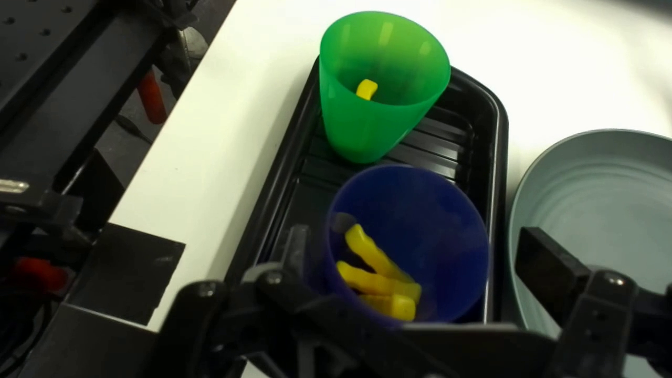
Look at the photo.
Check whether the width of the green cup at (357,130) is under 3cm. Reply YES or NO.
NO
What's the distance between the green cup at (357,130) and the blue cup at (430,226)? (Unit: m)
Roughly 0.071m.
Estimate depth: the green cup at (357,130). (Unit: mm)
Looks like 233mm.
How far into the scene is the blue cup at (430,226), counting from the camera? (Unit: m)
It's about 0.211m away.
